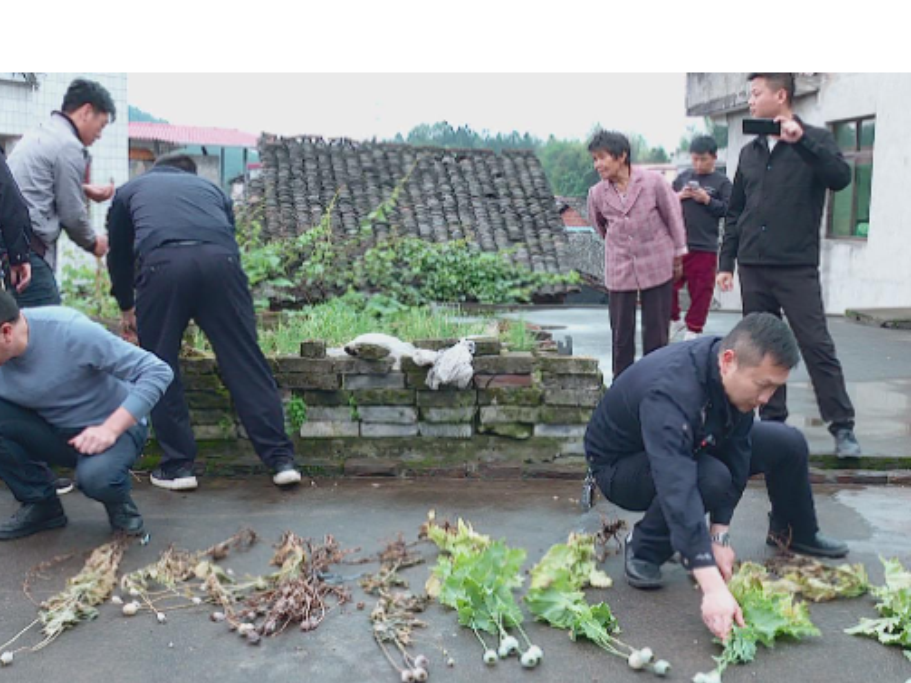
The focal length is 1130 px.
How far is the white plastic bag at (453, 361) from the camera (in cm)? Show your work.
Edges: (461, 339), (461, 389)
Actual size ≈ 28.6 cm
Size in the image = 389 - 339 = 50 px
Depth = focal length × actual size / size in the image = 1130 × 28.6 / 50 = 646.4 cm
